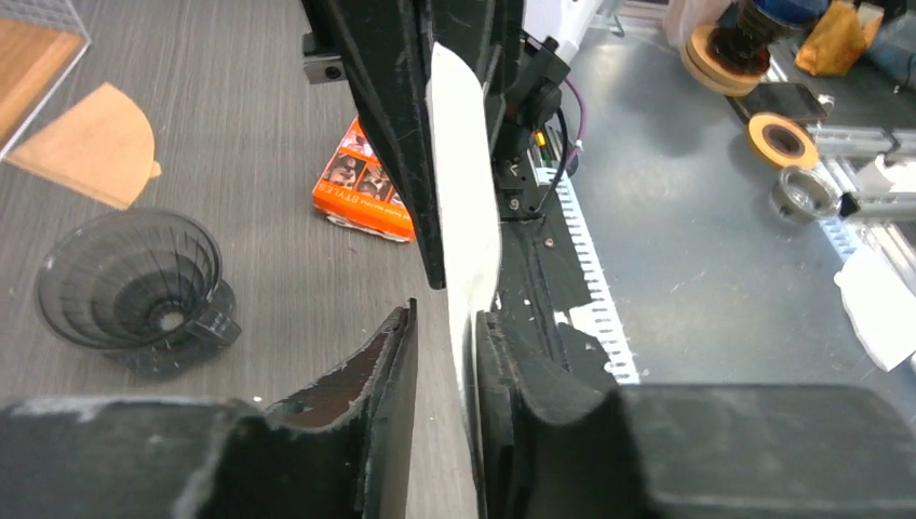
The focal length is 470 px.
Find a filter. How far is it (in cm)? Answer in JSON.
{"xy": [135, 292], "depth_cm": 34.7}
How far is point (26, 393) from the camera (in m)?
0.325
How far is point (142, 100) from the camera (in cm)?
47.0
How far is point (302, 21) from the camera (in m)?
0.582
